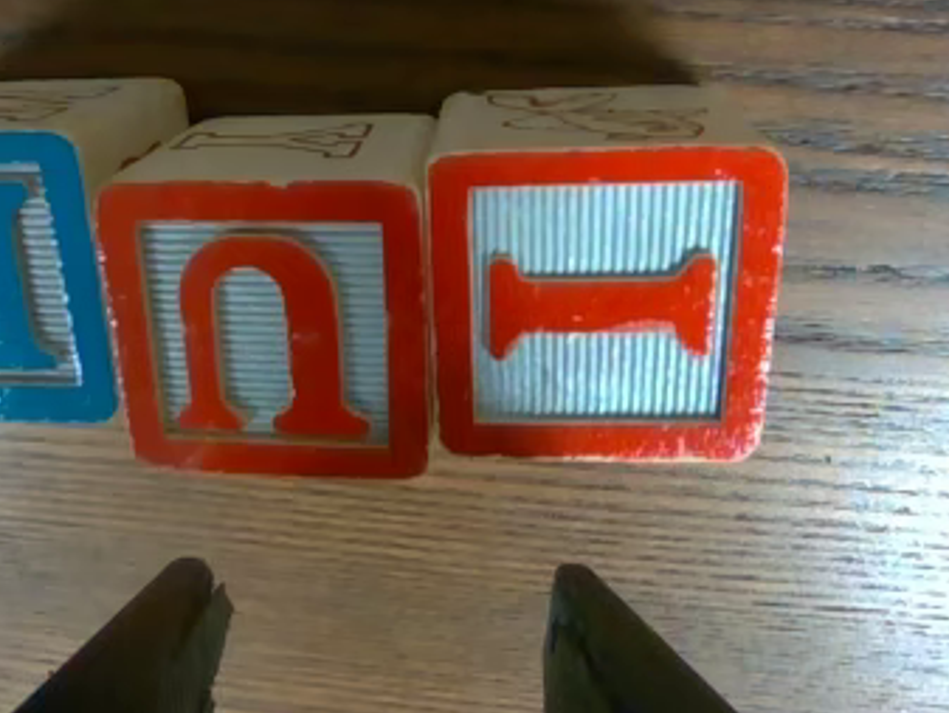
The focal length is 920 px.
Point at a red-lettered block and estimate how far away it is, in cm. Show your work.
Position in the image: (604, 190)
Endpoints: (432, 274), (778, 274)
Size in pixels = 778 − 432 = 346 px
Actual size ≈ 2.9 cm
Distance from the camera = focal length × actual size ÷ size in pixels = 920 × 2.9 ÷ 346 = 7.7 cm
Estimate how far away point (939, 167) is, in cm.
10.2
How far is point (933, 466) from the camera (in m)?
0.115
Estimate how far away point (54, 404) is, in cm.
9.2
